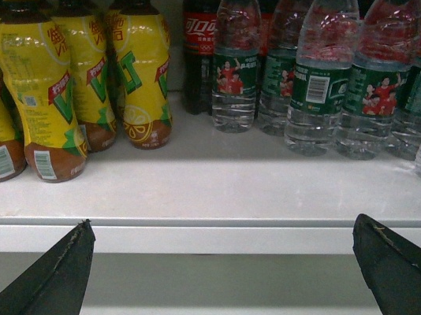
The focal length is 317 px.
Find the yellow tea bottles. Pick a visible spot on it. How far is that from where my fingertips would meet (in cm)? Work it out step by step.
Where the fingertips would meet: at (219, 235), depth ≈ 10.0 cm
Yellow tea bottles: at (44, 85), depth ≈ 30.3 cm
Forward = object depth − fingertip depth = 30.3 − 10.0 = 20.3 cm
Right of the fingertips ≈ -15.1 cm
Down from the fingertips ≈ -9.9 cm
Distance = √(forward² + right² + down²) = √(20.3² + (-15.1)² + (-9.9)²) = 27.2 cm
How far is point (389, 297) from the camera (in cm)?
8.5
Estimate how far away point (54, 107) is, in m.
0.318
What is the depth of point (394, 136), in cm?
40.7
